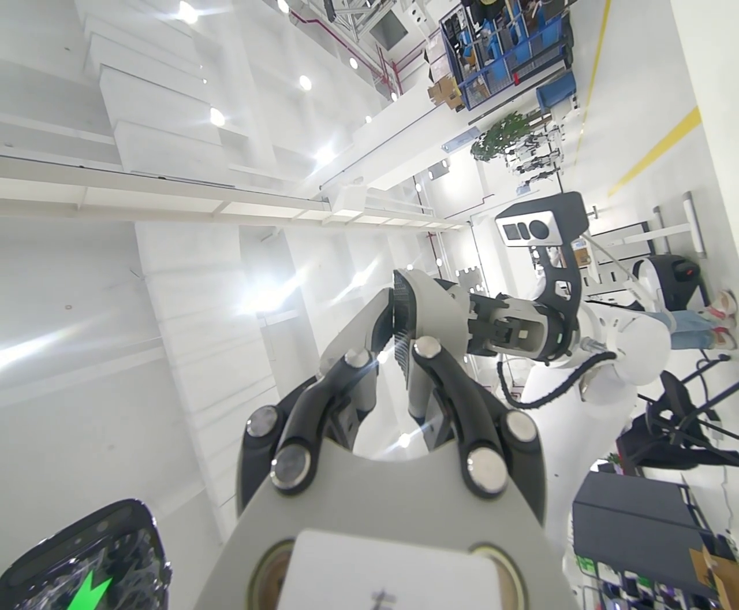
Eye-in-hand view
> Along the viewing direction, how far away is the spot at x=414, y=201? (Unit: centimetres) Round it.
737 cm, roughly.
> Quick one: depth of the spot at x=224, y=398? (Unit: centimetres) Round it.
That's 374 cm.
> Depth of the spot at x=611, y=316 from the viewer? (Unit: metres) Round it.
Its depth is about 0.26 m.
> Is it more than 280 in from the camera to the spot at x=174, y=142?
No.
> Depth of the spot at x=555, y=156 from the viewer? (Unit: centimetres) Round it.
That's 576 cm.
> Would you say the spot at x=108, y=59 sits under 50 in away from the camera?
No.
